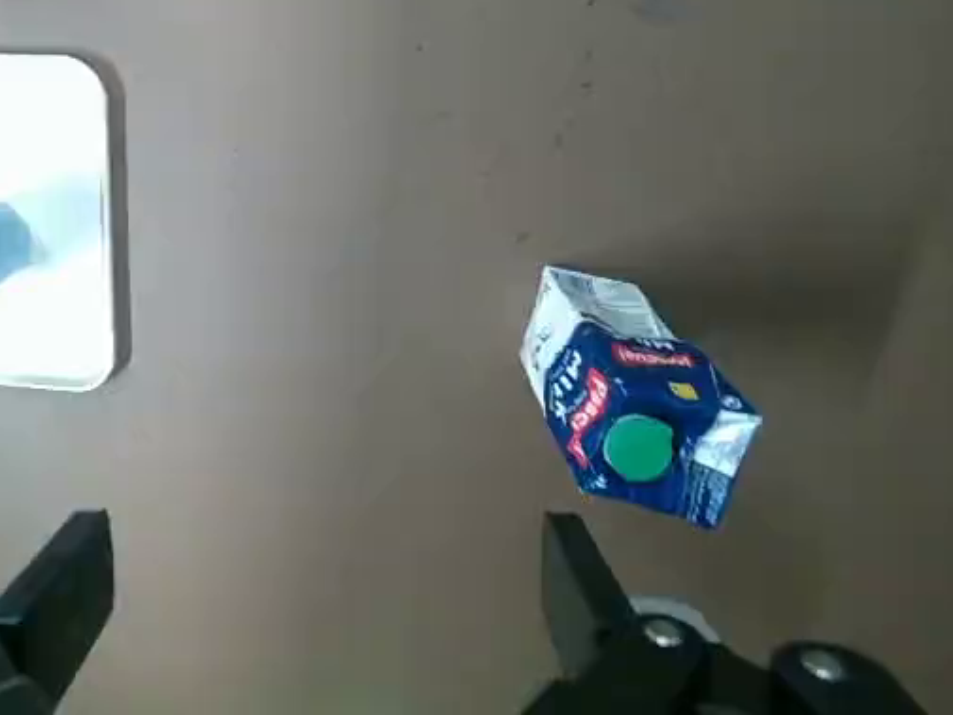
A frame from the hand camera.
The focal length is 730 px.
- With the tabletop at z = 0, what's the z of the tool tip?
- 405mm.
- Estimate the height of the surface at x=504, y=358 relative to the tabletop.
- 0mm.
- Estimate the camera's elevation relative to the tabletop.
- 546mm.
